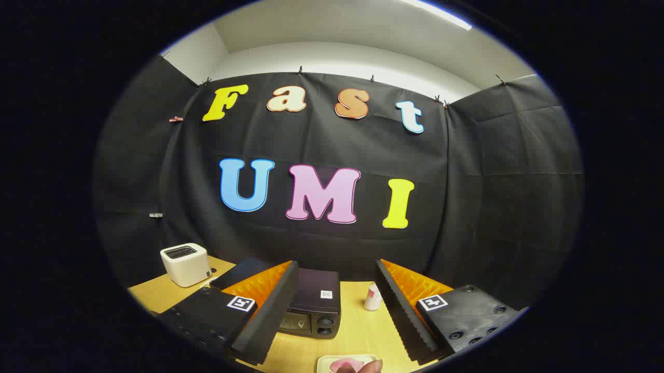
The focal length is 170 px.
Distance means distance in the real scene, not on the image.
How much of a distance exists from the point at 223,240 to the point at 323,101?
1.11 meters

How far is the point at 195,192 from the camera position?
78.4 centimetres

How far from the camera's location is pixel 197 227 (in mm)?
775

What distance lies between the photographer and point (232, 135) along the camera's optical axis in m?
0.82

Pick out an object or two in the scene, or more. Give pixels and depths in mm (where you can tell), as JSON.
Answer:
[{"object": "wooden table", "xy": [358, 331]}, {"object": "closed dark boxy toaster oven", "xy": [314, 306], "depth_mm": 303}]

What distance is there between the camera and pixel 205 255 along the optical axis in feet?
1.70

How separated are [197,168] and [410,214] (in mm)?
1340

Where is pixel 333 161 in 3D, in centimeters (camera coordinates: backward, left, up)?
(-87.1, 2.1, 18.8)

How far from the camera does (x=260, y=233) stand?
0.82 m

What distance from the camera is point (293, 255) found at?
832mm

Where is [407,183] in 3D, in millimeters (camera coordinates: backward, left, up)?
(-909, -399, 66)

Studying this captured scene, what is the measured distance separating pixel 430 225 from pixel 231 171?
1229mm

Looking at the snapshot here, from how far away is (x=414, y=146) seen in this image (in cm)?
92.5

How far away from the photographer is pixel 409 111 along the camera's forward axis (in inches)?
36.91

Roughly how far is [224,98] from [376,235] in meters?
1.47
